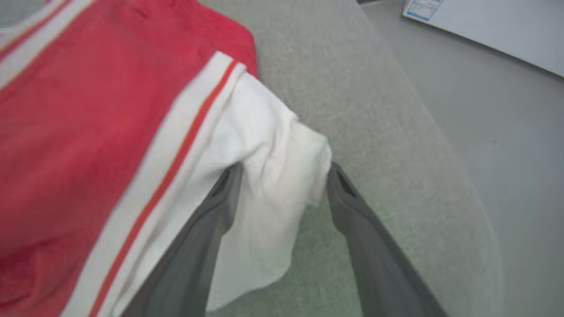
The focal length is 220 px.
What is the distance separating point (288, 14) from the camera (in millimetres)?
168

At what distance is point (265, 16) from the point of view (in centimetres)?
16.6

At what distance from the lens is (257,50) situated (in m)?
0.157

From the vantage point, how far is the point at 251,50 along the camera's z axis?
0.154 metres

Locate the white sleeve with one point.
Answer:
(273, 145)

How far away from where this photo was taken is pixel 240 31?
6.18 inches

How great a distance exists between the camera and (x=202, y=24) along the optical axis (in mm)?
155

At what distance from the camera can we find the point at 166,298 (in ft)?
0.176
